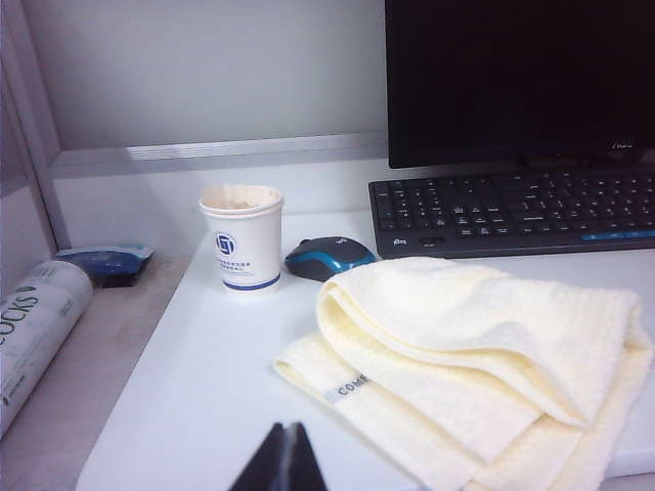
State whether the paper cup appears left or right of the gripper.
left
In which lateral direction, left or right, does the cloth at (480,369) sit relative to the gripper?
right
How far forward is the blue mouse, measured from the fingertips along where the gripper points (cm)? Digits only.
32.1
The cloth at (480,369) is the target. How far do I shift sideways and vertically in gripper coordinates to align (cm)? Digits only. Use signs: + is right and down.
(9.7, 12.6)
